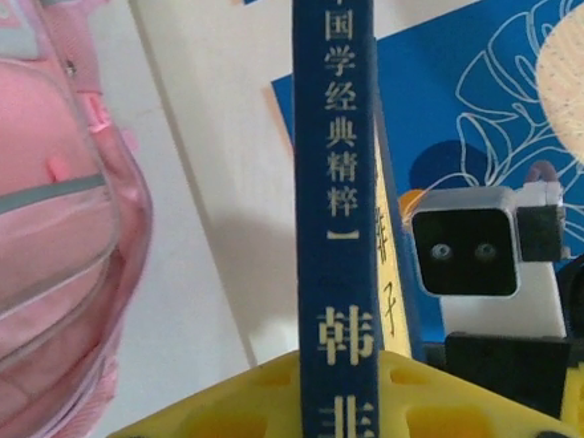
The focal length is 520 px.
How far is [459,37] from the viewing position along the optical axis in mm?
627

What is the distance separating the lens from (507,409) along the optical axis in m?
0.069

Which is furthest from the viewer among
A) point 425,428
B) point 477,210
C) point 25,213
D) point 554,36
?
point 554,36

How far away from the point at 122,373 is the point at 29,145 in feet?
0.725

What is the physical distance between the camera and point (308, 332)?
0.178 feet

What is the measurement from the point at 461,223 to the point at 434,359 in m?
0.066

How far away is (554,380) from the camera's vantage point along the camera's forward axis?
19.7 cm

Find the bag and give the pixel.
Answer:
(0,199)

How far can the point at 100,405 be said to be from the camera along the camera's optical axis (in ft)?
1.165

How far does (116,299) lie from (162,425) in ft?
1.088

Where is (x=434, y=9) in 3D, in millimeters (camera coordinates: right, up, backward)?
(180, 264, -631)

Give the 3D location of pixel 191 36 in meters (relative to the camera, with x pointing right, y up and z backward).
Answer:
(-0.139, 0.254, -0.723)

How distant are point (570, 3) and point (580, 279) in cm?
46.8

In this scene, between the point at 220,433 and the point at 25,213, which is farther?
the point at 25,213

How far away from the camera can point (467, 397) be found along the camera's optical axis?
0.073 m

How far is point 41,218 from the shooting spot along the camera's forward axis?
331mm

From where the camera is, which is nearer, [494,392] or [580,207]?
[494,392]

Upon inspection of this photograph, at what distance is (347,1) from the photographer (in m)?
0.053
